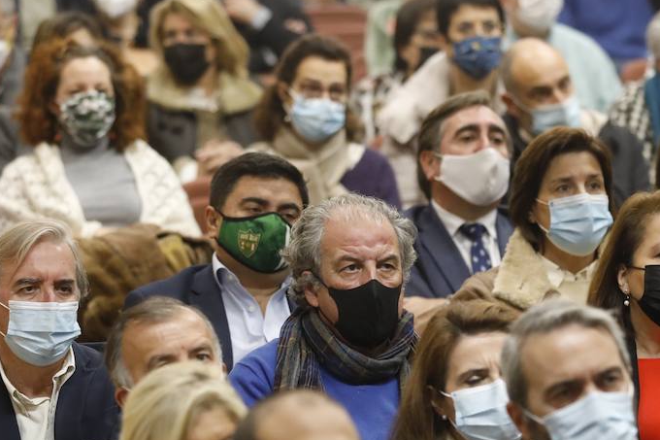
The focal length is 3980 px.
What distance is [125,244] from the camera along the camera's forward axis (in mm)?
9812

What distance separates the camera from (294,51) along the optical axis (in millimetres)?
11468

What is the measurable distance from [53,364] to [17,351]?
0.10 m

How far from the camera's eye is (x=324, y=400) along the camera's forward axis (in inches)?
196

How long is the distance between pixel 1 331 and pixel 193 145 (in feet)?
17.2

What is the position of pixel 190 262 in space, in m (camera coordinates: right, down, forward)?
(-0.36, 0.11, 10.18)

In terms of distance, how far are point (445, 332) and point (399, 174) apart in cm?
544

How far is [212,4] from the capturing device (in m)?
13.0

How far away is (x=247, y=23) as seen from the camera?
15.4 meters

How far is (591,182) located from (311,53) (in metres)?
2.56

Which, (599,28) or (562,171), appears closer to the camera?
(562,171)

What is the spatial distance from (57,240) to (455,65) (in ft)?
14.4

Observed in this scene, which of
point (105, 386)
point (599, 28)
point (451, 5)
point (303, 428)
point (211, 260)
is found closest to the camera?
point (303, 428)

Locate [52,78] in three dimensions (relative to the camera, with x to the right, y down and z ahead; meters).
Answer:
(-0.79, -0.40, 11.37)

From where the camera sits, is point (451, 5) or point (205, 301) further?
point (451, 5)

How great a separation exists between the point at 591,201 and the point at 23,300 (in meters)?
1.61

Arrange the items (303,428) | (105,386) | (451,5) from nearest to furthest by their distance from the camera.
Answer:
(303,428) < (105,386) < (451,5)

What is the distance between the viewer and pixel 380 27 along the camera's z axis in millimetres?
15451

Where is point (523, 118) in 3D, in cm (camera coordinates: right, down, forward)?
(55, -29, 1125)

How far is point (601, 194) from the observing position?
8.93 meters

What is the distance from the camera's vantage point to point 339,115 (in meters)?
11.3

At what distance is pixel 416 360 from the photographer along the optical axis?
22.2 feet
